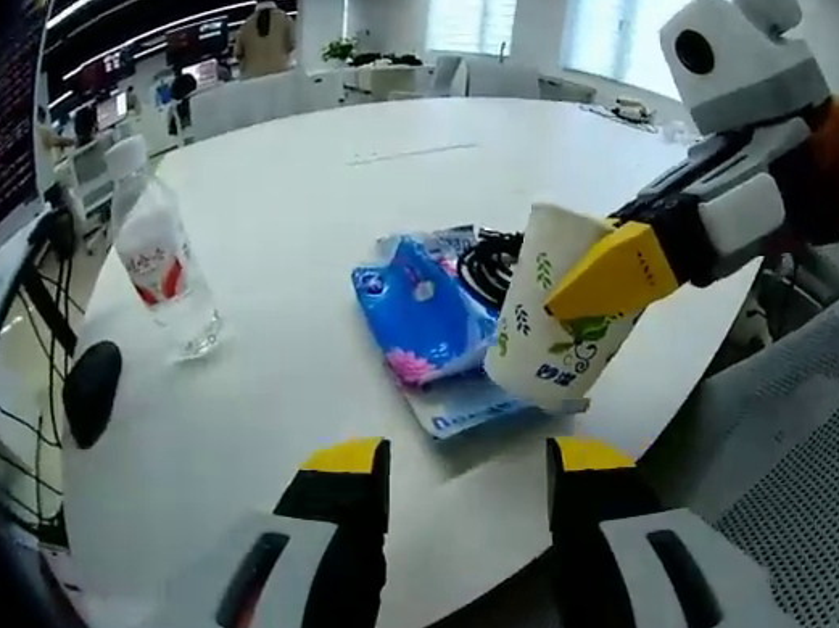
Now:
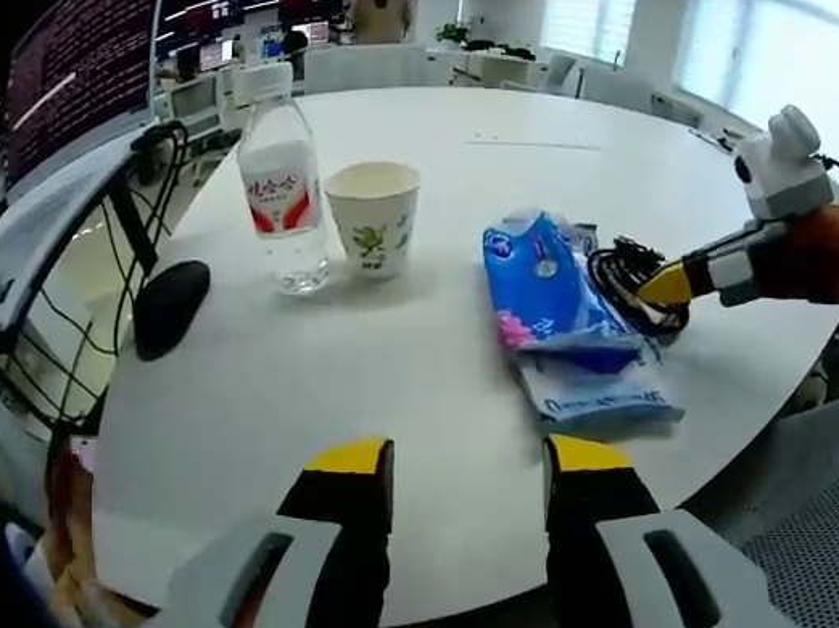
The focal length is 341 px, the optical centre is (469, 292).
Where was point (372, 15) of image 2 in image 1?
[257, 46]
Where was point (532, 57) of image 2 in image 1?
[418, 62]
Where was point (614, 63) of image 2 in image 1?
[500, 55]
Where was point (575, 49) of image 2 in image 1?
[461, 47]
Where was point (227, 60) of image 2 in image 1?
[123, 114]
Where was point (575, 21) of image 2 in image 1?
[459, 20]
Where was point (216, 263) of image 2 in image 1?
[122, 340]
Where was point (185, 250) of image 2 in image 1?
[95, 332]
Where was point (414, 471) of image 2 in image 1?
hidden
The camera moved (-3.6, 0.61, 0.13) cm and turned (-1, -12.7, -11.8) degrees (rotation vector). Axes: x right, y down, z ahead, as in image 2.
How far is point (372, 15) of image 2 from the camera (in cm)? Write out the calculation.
Match in image 1: (257, 46)
Lens distortion: too large to triangulate
Estimated depth ~ 191.4 cm
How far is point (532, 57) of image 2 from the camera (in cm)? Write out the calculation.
Match in image 1: (418, 62)
Lens distortion: too large to triangulate
Estimated depth ~ 302.6 cm
